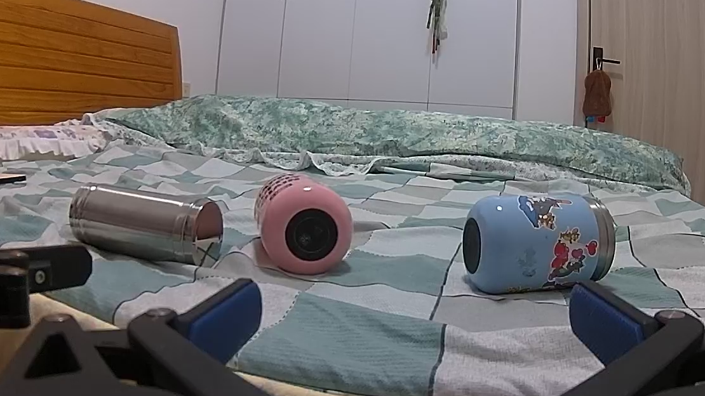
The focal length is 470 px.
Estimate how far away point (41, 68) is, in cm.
127.3
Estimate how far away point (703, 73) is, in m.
2.043
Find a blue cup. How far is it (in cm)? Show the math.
Pixel: (538, 244)
Edges: (537, 194), (540, 290)
Size in the image = √((540 - 537)² + (290 - 194)²) = 96 px
True size ≈ 7.7 cm
Depth = focal length · true size / size in the image = 470 · 7.7 / 96 = 37.7 cm
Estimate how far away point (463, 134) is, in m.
1.181
